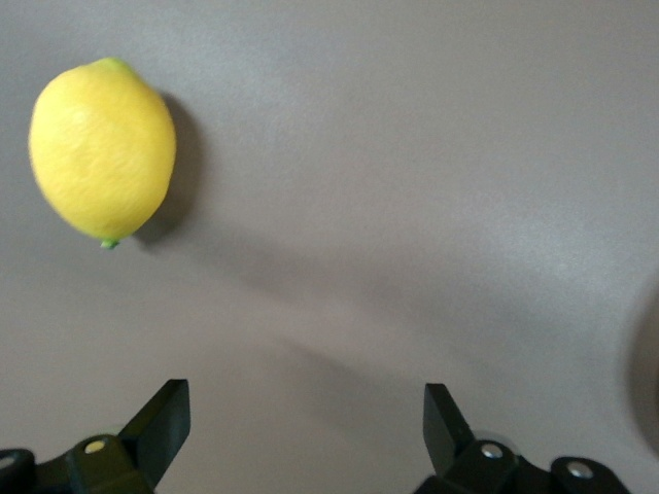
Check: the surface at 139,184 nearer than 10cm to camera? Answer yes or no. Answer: no
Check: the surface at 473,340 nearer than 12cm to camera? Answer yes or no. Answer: no
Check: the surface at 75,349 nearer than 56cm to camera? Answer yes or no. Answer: yes
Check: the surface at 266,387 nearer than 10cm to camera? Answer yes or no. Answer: no
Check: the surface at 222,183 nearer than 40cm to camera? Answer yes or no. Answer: yes
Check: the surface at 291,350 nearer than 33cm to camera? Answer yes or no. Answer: yes
